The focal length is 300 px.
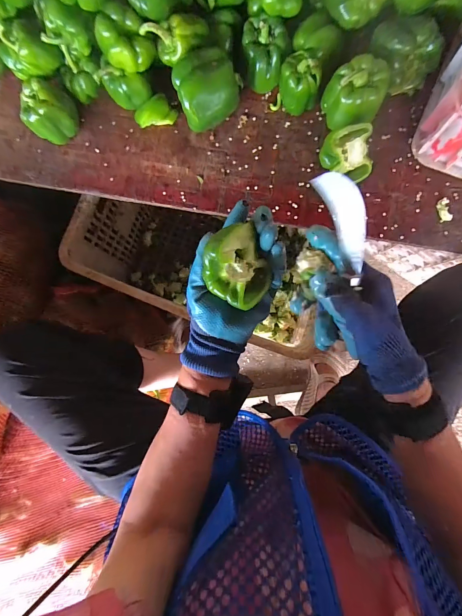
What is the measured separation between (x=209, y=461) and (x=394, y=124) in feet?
1.837

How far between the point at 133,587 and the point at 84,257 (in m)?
0.539

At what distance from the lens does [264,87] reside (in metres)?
0.465

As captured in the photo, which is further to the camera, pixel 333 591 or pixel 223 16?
pixel 223 16

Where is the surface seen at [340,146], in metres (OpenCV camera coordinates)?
(0.155, -0.229, 0.424)

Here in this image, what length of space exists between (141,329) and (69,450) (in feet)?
1.068

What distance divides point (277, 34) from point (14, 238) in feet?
1.798

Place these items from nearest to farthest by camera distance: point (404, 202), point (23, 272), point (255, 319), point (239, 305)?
point (239, 305) → point (255, 319) → point (404, 202) → point (23, 272)

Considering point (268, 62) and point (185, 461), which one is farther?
point (268, 62)

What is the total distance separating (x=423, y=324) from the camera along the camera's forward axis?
19.60 inches

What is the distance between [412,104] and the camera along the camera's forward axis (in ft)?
1.543

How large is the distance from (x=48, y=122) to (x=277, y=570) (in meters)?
0.625

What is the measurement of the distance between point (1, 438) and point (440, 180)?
0.858 m

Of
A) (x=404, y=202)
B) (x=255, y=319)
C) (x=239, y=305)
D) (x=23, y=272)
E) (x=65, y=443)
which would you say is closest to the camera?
(x=239, y=305)

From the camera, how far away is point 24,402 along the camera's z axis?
42.2 centimetres

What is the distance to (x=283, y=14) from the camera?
411 mm

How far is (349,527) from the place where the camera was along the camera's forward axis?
0.278 m

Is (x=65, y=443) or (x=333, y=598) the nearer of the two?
(x=333, y=598)

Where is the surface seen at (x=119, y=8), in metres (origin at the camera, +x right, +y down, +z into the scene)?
(-0.146, -0.394, 0.392)

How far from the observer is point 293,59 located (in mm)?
420

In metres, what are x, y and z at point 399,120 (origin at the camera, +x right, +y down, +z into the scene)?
(0.265, -0.295, 0.470)

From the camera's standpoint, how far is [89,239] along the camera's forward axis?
618 millimetres

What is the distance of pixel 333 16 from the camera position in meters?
0.406
